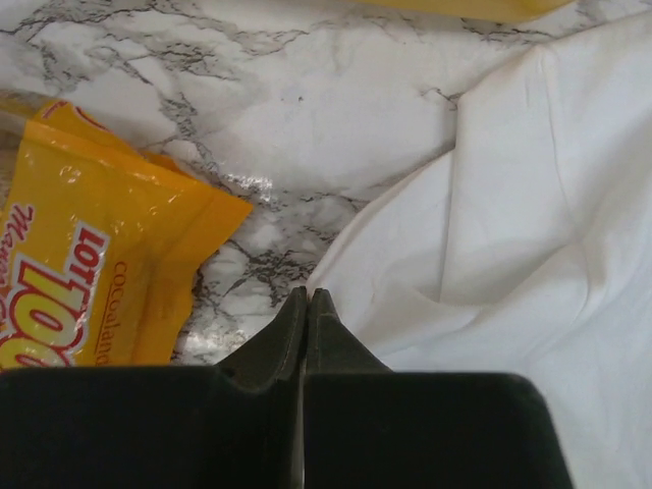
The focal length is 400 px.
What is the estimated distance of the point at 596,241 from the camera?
20.6 cm

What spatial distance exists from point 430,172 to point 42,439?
19.7 cm

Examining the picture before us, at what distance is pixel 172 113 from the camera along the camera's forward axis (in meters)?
0.20

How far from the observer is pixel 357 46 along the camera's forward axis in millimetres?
202

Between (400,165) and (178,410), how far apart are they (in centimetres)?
19.6

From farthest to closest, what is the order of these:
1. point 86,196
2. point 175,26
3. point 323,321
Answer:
point 175,26, point 86,196, point 323,321

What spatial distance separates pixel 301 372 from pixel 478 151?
0.550 ft

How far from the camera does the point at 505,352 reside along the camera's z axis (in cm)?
20.6

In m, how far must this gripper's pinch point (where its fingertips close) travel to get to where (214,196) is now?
0.06

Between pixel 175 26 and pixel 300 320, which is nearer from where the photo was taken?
pixel 300 320

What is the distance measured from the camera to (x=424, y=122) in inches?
8.25

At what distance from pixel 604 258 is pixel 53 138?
0.25 meters

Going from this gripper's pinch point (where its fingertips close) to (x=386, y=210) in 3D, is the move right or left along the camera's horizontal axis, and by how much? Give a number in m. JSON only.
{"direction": "right", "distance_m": 0.036}

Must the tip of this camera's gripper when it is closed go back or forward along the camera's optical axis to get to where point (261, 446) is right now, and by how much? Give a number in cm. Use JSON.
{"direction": "back", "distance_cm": 9.4}

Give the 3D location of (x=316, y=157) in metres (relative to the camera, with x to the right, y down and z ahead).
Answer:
(-0.006, -0.048, 0.209)

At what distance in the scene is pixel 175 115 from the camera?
202mm

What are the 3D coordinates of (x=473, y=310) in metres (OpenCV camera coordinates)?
(0.073, 0.031, 0.200)

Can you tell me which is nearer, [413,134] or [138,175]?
[138,175]

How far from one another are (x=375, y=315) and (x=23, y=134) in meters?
0.17

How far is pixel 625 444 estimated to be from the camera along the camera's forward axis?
9.19 inches

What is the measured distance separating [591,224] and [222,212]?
0.622 ft

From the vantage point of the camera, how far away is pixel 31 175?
14.3 cm

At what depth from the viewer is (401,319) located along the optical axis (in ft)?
0.66

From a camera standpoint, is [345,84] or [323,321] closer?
[323,321]

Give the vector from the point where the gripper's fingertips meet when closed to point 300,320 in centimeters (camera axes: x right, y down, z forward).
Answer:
(-0.2, 0.1, -3.9)

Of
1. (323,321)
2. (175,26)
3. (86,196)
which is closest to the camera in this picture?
(323,321)

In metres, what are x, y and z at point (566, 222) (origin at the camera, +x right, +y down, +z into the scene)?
(0.128, -0.014, 0.212)
